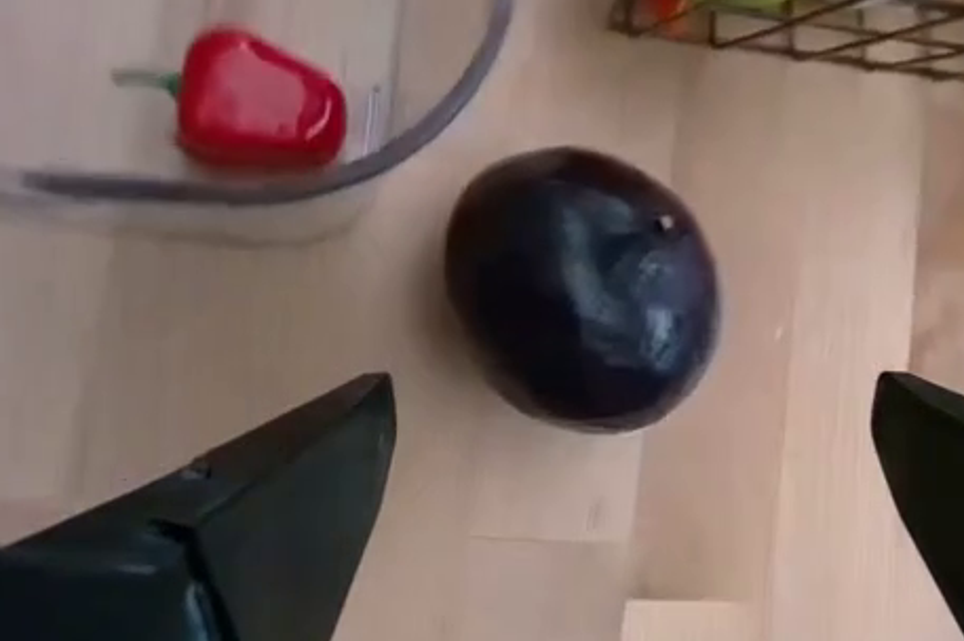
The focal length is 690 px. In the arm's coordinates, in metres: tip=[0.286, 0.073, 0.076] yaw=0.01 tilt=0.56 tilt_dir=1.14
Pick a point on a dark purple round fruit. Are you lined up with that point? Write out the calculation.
Dark purple round fruit: pixel (583, 287)
Going straight down, the gripper lands at: (567, 418)
Gap right in the image ≈ 0.000 m
Gap up in the image ≈ 0.026 m
Image right, in the arm's axes = (cos(yaw), sin(yaw)) = (cos(0.01), sin(0.01)) = (1.000, 0.010)
Image up, in the arm's axes = (-sin(yaw), cos(yaw)) = (-0.010, 1.000)
Move = gap right · image right + gap up · image up = 0.000 · (1.000, 0.010) + 0.026 · (-0.010, 1.000) = (0.000, 0.026) m
Target = tip + move = (0.286, 0.073) + (0.000, 0.026) = (0.286, 0.099) m
Distance to move = √(0.000² + 0.026²) = 0.026 m
Lined up (within 0.02 m)? 0.026 ≥ 0.02, so no
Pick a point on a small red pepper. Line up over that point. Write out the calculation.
Small red pepper: pixel (262, 104)
Going straight down, the gripper lands at: (567, 418)
Gap right in the image ≈ -0.066 m
Gap up in the image ≈ 0.069 m
Image right, in the arm's axes = (cos(yaw), sin(yaw)) = (cos(0.01), sin(0.01)) = (1.000, 0.010)
Image up, in the arm's axes = (-sin(yaw), cos(yaw)) = (-0.010, 1.000)
Move = gap right · image right + gap up · image up = -0.066 · (1.000, 0.010) + 0.069 · (-0.010, 1.000) = (-0.067, 0.068) m
Target = tip + move = (0.286, 0.073) + (-0.067, 0.068) = (0.219, 0.141) m
Distance to move = √((-0.067)² + 0.068²) = 0.095 m
Lined up before the move (within 0.02 m)? 0.095 ≥ 0.02, so no
